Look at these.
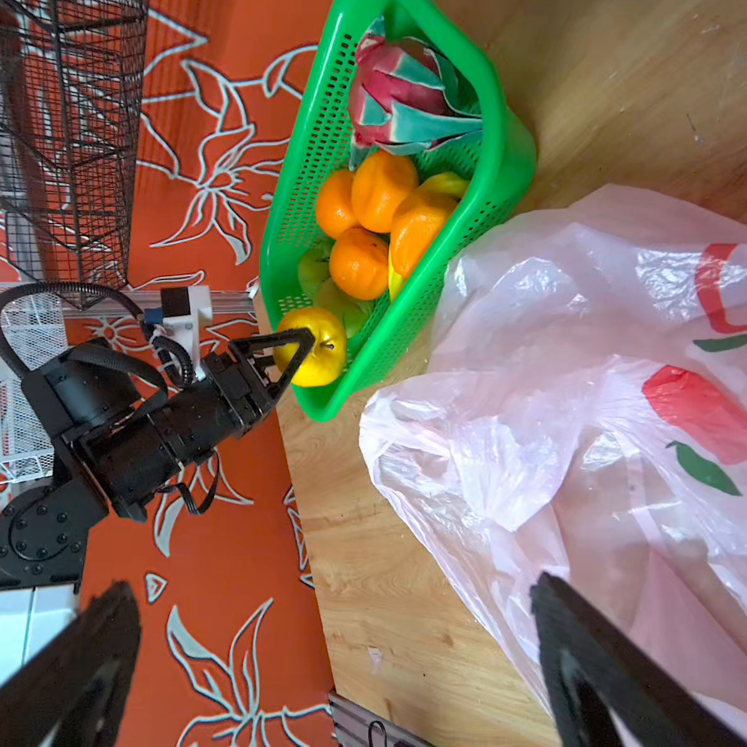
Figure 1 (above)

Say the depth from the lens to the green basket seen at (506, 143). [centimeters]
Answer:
26.0 cm
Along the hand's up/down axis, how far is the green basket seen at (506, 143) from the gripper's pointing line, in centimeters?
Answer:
8.1 cm up
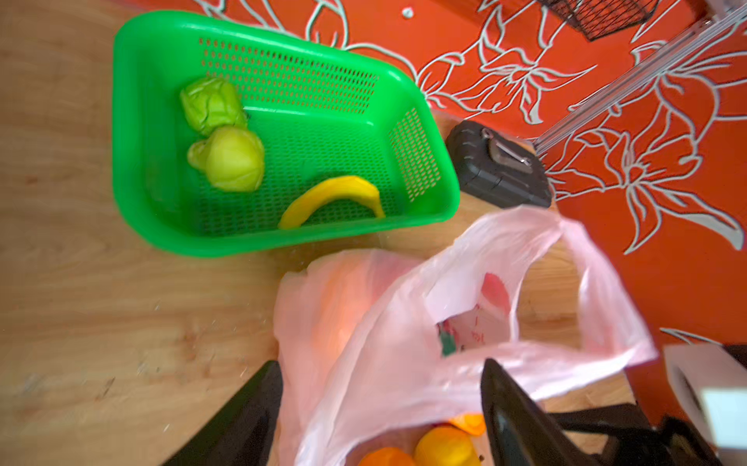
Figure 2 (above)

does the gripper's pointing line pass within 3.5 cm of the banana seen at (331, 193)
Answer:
no
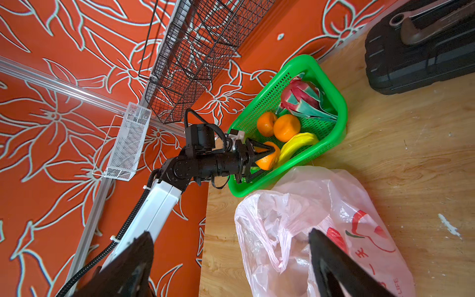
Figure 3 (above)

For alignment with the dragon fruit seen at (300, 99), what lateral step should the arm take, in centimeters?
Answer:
17.6 cm to the right
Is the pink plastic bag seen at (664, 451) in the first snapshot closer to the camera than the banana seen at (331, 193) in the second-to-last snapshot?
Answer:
yes
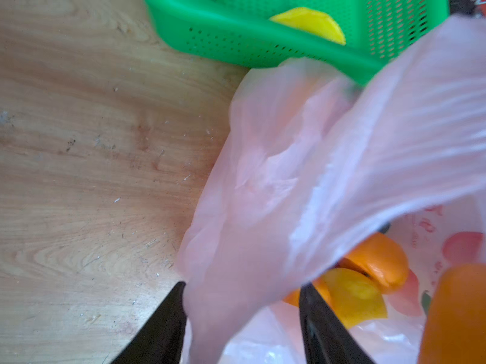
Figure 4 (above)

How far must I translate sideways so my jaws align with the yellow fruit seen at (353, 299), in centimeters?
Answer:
11.4 cm to the right
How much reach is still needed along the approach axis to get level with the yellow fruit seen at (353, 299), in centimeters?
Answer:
7.0 cm
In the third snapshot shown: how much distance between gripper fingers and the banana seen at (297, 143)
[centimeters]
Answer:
38.9 cm
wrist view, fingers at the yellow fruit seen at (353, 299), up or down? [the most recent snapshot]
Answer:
down
